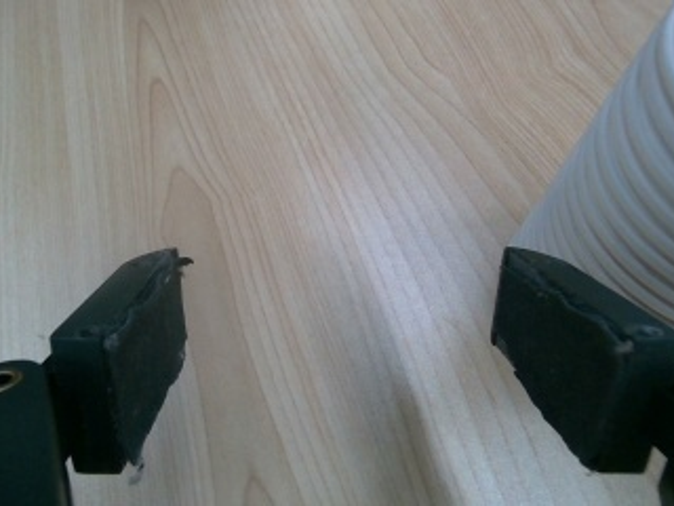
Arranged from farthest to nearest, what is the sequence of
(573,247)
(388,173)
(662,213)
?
(388,173), (573,247), (662,213)

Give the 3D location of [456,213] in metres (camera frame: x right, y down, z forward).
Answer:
(0.046, -0.015, 0.183)

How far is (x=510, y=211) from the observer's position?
0.183m

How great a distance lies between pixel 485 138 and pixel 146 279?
6.41 inches

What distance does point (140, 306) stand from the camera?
0.074m

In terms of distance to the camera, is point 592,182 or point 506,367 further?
point 506,367

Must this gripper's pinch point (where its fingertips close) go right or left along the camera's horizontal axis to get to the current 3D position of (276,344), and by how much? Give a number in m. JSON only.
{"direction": "left", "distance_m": 0.021}

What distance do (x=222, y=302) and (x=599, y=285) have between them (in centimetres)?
12.2

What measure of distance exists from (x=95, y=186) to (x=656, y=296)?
20.0 centimetres

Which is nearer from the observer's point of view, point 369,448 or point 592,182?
point 592,182

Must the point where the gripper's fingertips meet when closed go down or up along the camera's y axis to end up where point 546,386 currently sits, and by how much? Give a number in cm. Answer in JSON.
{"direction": "down", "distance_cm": 1.8}

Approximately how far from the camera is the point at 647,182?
0.093m

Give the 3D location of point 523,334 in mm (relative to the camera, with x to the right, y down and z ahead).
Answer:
(36, 16, 91)

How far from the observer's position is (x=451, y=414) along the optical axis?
0.149 metres

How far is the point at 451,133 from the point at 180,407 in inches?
6.07

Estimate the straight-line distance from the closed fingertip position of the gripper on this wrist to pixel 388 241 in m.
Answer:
0.069

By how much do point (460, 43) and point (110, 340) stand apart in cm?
22.1

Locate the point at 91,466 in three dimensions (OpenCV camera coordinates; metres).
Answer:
(-0.037, 0.033, 0.067)

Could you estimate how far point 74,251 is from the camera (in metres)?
0.178

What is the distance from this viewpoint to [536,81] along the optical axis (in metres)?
0.215

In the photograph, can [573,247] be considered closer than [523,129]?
Yes

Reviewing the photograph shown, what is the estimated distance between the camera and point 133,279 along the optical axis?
82mm

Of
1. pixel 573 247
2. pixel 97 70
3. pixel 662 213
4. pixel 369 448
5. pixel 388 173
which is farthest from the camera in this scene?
pixel 97 70

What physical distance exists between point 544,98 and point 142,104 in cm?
18.6

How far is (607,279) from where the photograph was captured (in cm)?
11.3

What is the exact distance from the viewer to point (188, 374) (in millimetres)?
155

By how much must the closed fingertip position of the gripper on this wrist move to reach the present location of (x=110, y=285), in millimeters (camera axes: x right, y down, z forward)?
(-41, -1, -33)
